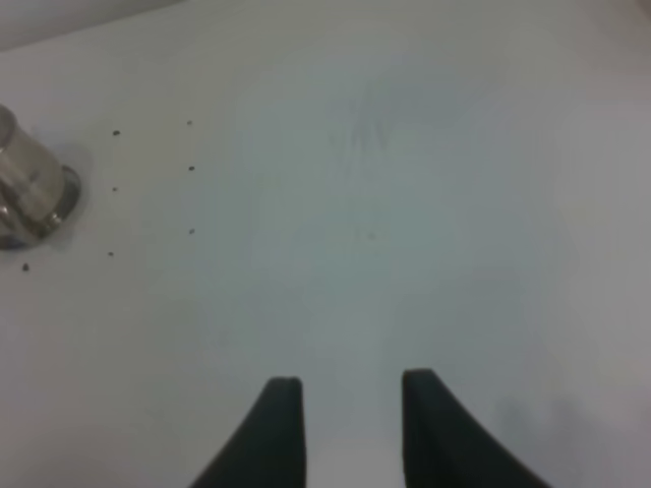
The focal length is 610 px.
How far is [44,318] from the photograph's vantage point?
47.3cm

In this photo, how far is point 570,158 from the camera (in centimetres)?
46.8

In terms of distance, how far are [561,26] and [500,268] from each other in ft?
0.890

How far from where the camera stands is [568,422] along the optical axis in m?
0.355

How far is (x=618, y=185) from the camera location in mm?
445

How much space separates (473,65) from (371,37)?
11.0 cm

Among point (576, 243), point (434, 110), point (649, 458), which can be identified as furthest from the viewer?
point (434, 110)

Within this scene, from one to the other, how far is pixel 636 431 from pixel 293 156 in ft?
1.065

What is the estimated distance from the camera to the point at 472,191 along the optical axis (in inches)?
18.37

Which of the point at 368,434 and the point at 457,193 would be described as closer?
the point at 368,434

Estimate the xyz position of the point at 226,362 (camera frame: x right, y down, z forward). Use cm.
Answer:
(-6.7, 7.8, 42.1)

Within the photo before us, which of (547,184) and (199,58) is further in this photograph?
(199,58)

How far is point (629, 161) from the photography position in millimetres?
456

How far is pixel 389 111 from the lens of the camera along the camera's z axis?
53.6cm

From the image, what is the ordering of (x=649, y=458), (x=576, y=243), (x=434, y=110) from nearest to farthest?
(x=649, y=458) < (x=576, y=243) < (x=434, y=110)

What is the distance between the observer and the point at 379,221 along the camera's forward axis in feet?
1.533

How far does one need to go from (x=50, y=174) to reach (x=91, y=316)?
0.125 meters

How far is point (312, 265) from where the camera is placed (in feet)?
1.490

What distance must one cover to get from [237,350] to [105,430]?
0.326 feet

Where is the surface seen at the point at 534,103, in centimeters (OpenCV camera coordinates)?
(17.4, -11.9, 50.9)

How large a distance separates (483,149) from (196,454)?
311 millimetres

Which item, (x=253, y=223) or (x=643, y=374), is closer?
(x=643, y=374)

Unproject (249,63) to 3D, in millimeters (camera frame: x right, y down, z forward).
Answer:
(-73, -183, 612)
